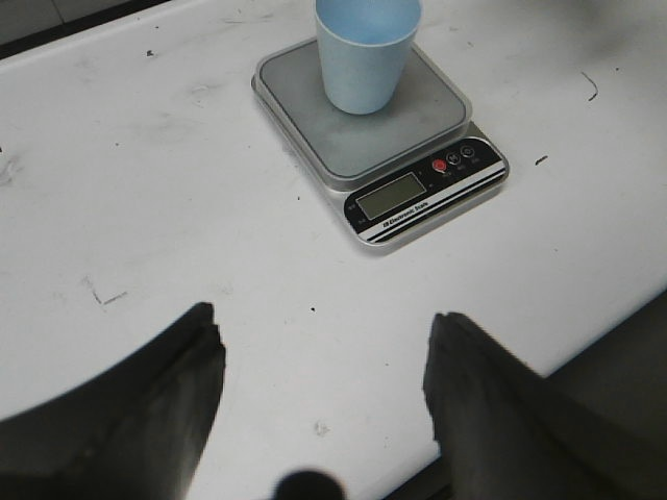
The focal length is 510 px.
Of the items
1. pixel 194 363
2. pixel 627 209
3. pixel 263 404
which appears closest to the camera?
pixel 194 363

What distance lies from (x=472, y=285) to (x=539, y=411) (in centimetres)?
31.9

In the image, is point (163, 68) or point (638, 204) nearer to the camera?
point (638, 204)

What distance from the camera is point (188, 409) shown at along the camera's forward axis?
9.6 cm

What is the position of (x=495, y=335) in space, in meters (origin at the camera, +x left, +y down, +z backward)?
(-0.116, 0.078, -0.369)

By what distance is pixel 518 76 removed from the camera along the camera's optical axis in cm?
49.4

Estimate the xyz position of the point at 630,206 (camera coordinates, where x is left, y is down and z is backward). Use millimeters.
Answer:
(-245, -17, -427)

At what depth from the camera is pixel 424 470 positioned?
0.33 metres

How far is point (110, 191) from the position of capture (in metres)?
0.42

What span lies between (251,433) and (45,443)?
288mm

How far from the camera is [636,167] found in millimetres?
447

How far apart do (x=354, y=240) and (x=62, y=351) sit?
221 mm

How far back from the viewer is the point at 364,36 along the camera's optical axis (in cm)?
40.9

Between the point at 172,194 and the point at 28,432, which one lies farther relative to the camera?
the point at 172,194

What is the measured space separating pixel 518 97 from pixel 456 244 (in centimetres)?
17.2

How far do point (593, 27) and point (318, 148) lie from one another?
34.0 centimetres

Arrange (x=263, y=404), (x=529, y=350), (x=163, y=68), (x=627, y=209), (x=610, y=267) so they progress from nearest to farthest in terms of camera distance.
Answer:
(x=263, y=404), (x=529, y=350), (x=610, y=267), (x=627, y=209), (x=163, y=68)

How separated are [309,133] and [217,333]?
0.31 m

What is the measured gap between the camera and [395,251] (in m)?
0.40

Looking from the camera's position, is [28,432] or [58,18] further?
[58,18]

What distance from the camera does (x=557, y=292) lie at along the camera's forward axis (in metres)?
0.39

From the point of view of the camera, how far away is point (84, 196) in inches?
16.24

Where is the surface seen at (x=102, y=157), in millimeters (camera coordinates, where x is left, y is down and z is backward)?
(194, -58, -432)
